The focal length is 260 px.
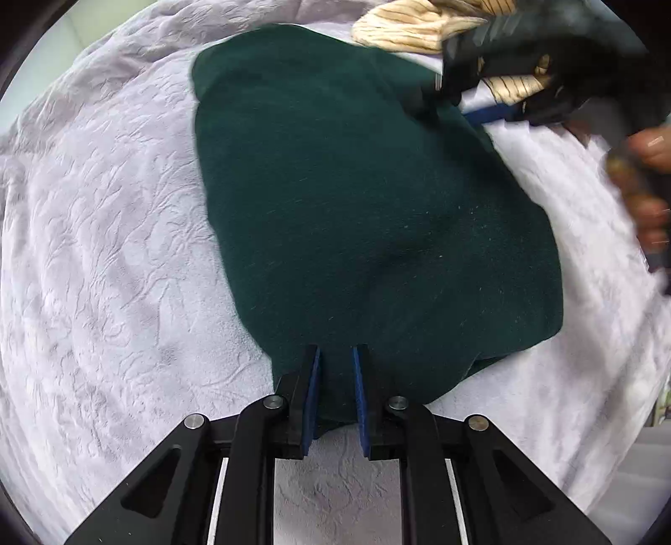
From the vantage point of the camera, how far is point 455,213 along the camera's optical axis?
5.75 inches

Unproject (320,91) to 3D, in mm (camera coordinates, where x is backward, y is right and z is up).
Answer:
(-167, -12, 144)

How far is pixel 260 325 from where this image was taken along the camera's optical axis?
0.141m

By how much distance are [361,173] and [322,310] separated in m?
0.085

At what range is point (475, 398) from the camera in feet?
0.469

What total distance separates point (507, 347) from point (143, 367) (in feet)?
0.833

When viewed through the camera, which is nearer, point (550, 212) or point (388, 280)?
point (388, 280)

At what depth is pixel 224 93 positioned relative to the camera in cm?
16.6

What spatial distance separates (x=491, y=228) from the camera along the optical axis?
0.145 meters

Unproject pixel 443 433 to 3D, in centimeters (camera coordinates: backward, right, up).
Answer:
(-6.4, 3.4, -5.1)

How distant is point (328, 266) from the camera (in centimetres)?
13.8

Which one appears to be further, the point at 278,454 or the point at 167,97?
the point at 167,97

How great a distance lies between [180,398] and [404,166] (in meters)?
0.216

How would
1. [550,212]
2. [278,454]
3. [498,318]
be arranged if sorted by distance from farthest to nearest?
1. [550,212]
2. [498,318]
3. [278,454]

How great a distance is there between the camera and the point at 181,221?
17.3cm

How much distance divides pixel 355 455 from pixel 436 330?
0.092m

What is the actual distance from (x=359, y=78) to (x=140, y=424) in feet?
1.094

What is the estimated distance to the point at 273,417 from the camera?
0.069m

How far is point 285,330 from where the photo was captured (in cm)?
13.5

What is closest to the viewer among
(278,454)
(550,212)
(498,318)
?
(278,454)

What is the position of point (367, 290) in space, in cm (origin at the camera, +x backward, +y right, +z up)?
(-13.5, 1.7, -0.9)

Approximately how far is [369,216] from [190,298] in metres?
0.130
